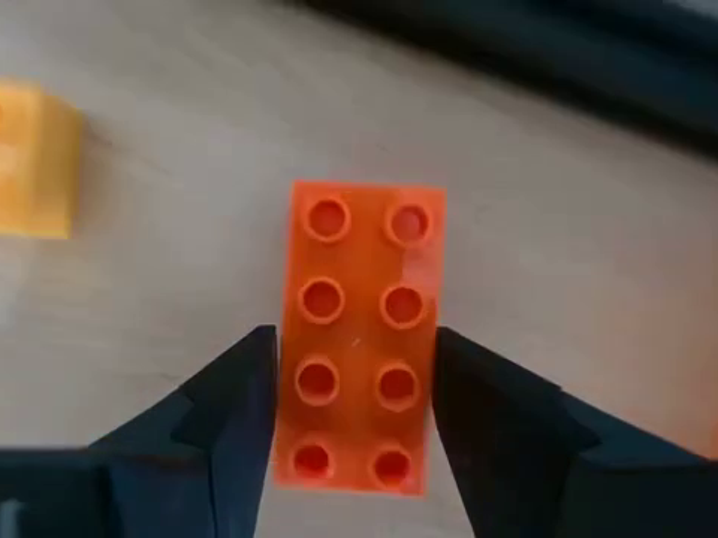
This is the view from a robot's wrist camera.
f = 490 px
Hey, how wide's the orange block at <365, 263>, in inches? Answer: 1.2 in
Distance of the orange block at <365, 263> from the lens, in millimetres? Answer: 96 mm
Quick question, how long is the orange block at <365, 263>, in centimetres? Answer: 5.9 cm
